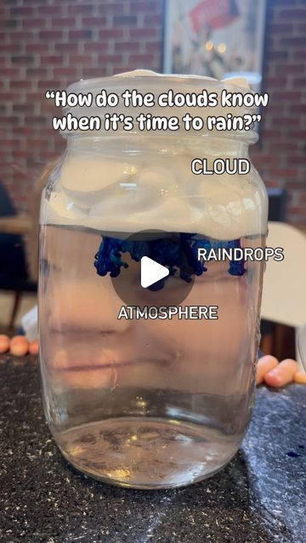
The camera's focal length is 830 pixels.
What's the distance from my viewpoint to the water in jar? No need to be exact.
Answer:
39 centimeters.
Camera-to-point <171, 392> range? No need to be exact.
Answer:
39 centimeters.
Distance between the jar mouth at <155, 81> and the water in jar at <144, 369> please
No need to be exact.
Answer:
14 centimeters.
Give the 3D distance separating the glass jar base at <146, 452> and the white foam at <157, 186>. No need to be exact.
Answer:
11 centimeters.
What is the depth value of the jar mouth? No need to be exact.
Answer:
33 centimeters.
Depth comparison between point <275, 377> and point <105, 340>: which is farther?
Answer:
Point <275, 377>.
Would you say the glass jar base lies more than 15 centimeters from where the camera is?
Answer:
Yep.
Distance of the white foam from the lens? No need to be exact.
Answer:
33 centimeters.
